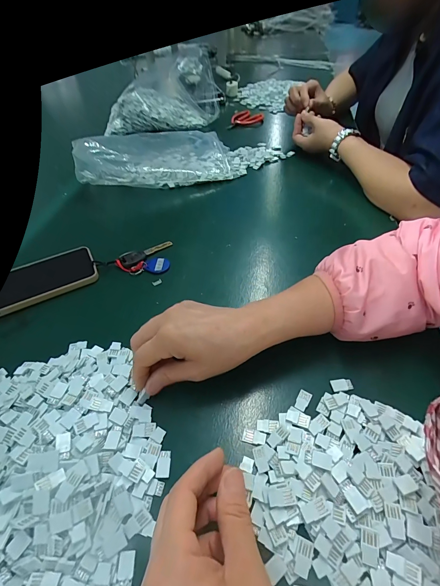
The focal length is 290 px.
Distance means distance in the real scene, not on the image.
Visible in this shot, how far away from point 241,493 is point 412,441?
15.9 centimetres

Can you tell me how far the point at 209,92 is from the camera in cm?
80.4

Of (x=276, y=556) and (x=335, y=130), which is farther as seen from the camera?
(x=335, y=130)

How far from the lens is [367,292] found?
10.93 inches

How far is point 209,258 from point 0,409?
0.30m

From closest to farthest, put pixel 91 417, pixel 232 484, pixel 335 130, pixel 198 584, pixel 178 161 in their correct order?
pixel 198 584 < pixel 232 484 < pixel 91 417 < pixel 335 130 < pixel 178 161

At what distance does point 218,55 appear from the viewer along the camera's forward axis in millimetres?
1193

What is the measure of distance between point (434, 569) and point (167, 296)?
0.34 metres

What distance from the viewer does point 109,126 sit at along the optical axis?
0.76 metres

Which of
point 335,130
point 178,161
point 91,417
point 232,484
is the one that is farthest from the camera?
point 178,161

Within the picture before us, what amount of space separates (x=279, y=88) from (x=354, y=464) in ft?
3.27

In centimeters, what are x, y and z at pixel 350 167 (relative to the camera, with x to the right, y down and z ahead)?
(24.0, -23.1, 53.4)

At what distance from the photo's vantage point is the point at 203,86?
790 millimetres

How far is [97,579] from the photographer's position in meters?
0.20

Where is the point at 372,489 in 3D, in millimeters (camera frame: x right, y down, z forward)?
(117, 150, 221)

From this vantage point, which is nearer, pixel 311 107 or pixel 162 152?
pixel 311 107

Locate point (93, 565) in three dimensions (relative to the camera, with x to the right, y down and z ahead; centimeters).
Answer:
(-8.9, 19.3, 20.4)

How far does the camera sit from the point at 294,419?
26.2cm

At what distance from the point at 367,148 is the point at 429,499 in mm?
517

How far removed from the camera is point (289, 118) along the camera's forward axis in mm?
726

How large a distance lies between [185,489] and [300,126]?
2.192 ft

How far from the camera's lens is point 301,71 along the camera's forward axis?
3.577 feet

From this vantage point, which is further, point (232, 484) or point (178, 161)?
point (178, 161)
